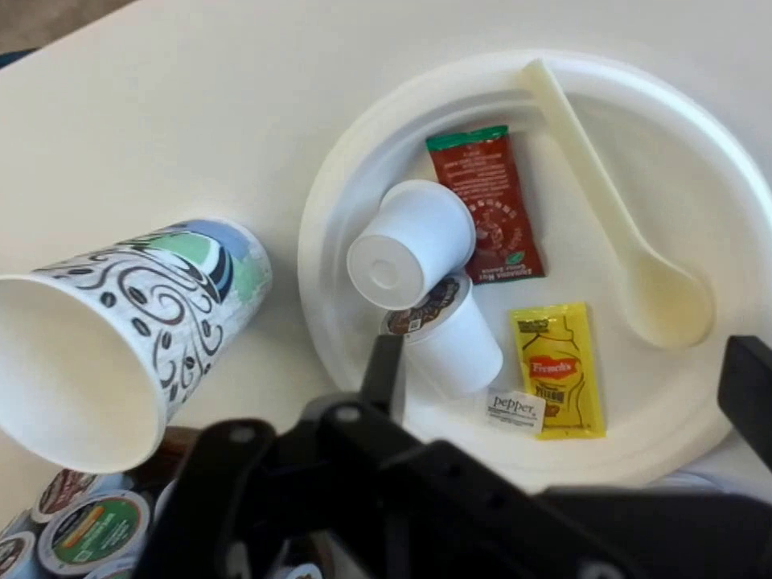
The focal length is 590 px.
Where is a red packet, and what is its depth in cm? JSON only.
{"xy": [492, 208], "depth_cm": 27.3}
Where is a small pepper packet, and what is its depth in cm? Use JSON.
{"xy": [515, 411], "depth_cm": 32.1}
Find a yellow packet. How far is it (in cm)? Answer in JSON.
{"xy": [560, 367], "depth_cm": 30.5}
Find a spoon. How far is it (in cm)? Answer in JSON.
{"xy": [607, 201], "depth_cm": 25.7}
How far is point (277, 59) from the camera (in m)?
0.272
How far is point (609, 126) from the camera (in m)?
0.249
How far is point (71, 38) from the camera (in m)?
0.288
